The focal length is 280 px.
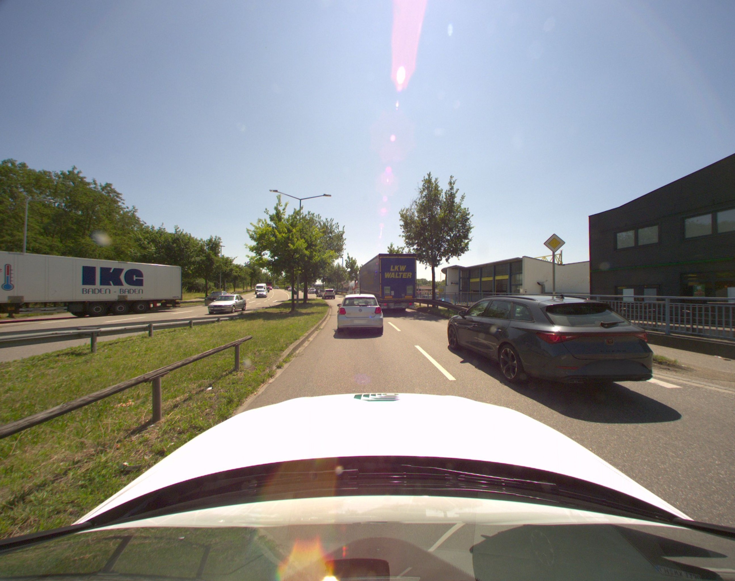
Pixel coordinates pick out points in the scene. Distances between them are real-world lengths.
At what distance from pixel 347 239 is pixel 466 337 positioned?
80.4ft

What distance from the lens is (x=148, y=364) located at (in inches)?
221

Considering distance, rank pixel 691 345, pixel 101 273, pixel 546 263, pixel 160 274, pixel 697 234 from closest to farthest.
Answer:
pixel 691 345 → pixel 697 234 → pixel 101 273 → pixel 160 274 → pixel 546 263

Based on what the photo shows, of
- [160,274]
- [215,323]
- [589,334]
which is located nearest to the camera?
[589,334]

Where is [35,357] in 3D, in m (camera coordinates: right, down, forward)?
(-7.68, 1.53, 6.27)

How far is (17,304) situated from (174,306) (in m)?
9.57

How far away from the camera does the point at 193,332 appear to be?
32.2ft

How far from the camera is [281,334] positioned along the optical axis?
897 cm

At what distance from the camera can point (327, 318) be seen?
52.8 feet

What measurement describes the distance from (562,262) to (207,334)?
36856 mm

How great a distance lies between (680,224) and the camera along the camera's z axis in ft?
47.6

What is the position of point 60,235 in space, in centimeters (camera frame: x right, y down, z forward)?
(-3487, -589, 3072)

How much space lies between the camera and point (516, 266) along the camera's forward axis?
109 feet

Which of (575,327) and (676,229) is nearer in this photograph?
(575,327)

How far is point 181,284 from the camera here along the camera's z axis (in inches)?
973

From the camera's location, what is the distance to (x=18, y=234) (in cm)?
2291

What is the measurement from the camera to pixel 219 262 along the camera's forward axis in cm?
3834

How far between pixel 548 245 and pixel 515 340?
532cm

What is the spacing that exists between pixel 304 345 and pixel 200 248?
36.9 m

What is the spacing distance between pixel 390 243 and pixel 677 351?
27.4 m

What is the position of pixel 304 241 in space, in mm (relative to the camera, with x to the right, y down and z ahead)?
(-4594, -3132, 18497)

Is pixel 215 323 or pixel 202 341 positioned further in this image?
pixel 215 323
